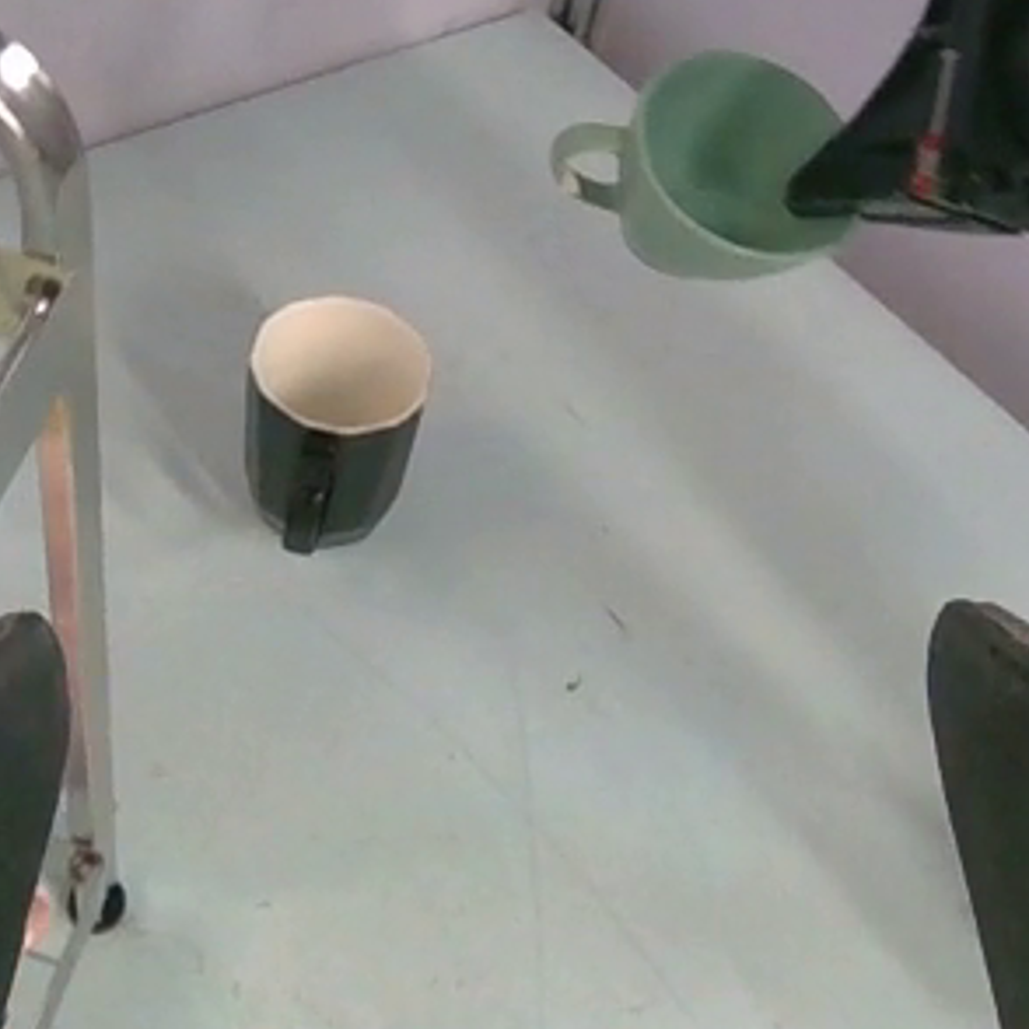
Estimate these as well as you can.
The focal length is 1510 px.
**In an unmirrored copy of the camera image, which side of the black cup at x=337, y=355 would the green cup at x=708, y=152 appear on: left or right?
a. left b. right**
b

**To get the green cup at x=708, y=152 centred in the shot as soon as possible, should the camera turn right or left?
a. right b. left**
a

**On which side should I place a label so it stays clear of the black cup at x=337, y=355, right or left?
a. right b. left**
a

